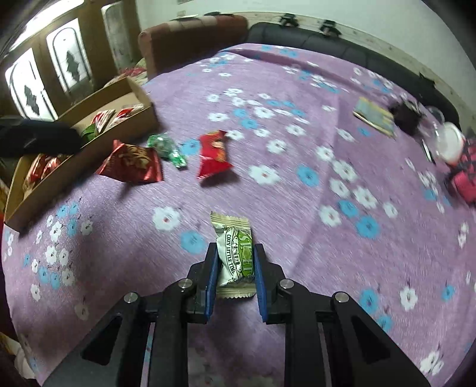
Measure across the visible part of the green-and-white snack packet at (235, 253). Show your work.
True span ≈ 2.0 cm
Opposite edges: (218, 255), (252, 252)
Apparent span = sqrt((252 - 218)^2 + (255 - 252)^2) = 34 px
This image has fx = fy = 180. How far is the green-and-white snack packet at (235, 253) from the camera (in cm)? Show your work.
Depth = focal length * true span / apparent span = 180 * 2.0 / 34 = 10.6 cm
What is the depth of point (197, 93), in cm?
26.1
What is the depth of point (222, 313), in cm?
10.4
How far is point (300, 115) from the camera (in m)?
0.219
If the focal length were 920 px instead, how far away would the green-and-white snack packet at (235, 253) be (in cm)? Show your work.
Depth = focal length * true span / apparent span = 920 * 2.0 / 34 = 54.1 cm
